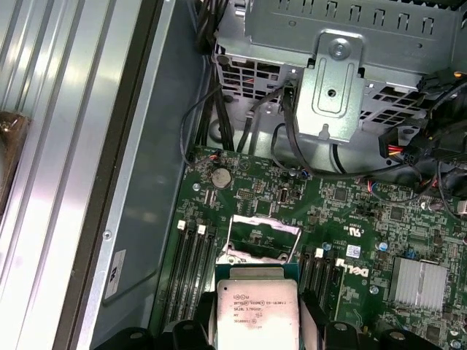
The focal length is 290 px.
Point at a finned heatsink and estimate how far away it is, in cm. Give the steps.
Pixel: (419, 280)
Edges: (391, 280), (444, 289)
Size in pixels = √((444 - 391)² + (289 - 280)²) = 54 px
Physical size ≈ 4.8 cm
Distance from the camera = focal length · physical size / size in pixels = 290 · 4.8 / 54 = 25.8 cm
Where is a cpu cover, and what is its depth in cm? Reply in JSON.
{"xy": [233, 239], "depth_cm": 29.4}
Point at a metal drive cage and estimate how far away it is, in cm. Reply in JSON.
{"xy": [339, 81], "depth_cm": 22.2}
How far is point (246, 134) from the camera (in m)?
0.320
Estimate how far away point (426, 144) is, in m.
0.207
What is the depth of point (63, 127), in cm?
34.3
